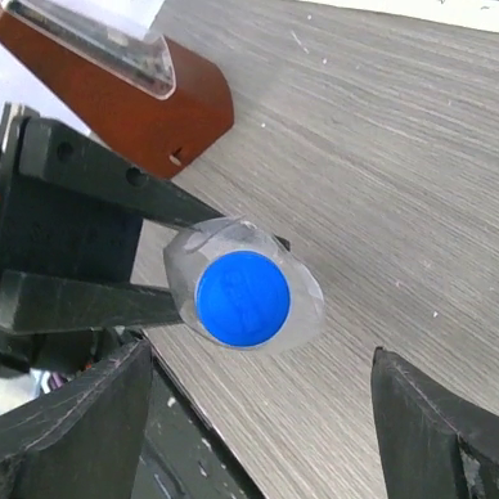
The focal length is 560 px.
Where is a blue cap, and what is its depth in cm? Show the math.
Pixel: (241, 301)
Endpoints: (209, 265), (276, 332)
Apparent size = sqrt((276 - 209)**2 + (332 - 265)**2) = 95 px
Physical size ~ 2.9 cm
Distance from the camera = focal length * physical size / apparent size = 560 * 2.9 / 95 = 17.1 cm
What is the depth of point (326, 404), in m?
0.378
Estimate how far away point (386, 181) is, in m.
0.390
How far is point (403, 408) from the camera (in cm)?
11.2
